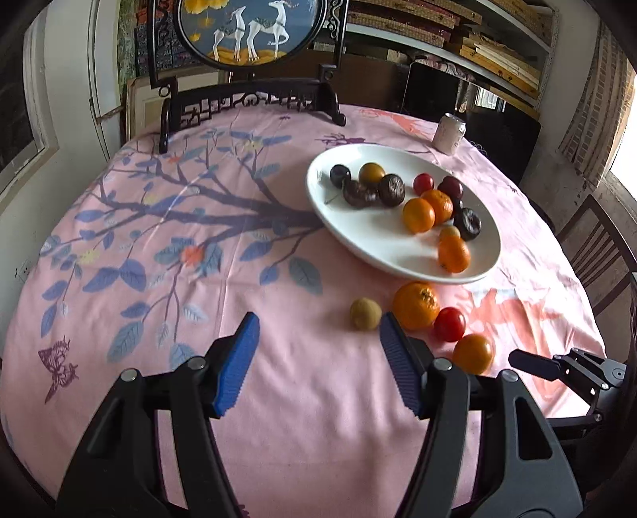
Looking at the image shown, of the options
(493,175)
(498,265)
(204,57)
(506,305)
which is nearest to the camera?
(506,305)

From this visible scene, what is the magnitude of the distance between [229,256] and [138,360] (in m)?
0.13

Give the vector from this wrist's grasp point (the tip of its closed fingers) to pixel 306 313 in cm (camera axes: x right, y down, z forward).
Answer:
(-0.9, 1.4, 6.3)

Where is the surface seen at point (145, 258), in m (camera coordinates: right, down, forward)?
(-0.177, 0.006, 0.205)

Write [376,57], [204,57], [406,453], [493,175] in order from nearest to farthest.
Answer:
[406,453], [204,57], [493,175], [376,57]

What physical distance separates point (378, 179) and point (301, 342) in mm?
208

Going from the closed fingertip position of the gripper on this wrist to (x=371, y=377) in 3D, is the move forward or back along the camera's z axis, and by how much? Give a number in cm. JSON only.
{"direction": "forward", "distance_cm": 3.3}

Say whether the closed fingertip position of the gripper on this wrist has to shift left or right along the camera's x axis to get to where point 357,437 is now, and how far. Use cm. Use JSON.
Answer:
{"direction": "right", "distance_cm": 2.7}

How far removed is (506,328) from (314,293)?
214 millimetres

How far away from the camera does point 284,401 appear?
14.5cm

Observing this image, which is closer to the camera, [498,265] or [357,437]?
[357,437]

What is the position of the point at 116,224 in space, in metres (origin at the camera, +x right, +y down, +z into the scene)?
(-0.257, -0.035, 0.230)

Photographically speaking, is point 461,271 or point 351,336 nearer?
point 351,336

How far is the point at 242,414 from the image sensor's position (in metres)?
0.13

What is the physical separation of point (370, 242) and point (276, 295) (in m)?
0.11

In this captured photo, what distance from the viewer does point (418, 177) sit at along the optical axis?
0.31 metres

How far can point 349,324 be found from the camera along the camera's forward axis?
19.2cm

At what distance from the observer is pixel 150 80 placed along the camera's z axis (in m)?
0.29

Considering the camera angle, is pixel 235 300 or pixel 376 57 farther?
pixel 376 57

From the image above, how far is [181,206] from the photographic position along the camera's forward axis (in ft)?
0.86

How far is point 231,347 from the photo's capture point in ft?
0.28

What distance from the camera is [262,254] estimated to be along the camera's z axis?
0.746 ft

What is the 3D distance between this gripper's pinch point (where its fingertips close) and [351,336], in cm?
6.8

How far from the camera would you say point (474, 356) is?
152 millimetres

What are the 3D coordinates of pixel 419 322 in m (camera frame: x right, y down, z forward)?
(0.079, 0.055, 0.175)

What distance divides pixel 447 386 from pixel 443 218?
9.71 inches

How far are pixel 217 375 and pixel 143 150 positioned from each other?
0.48 metres
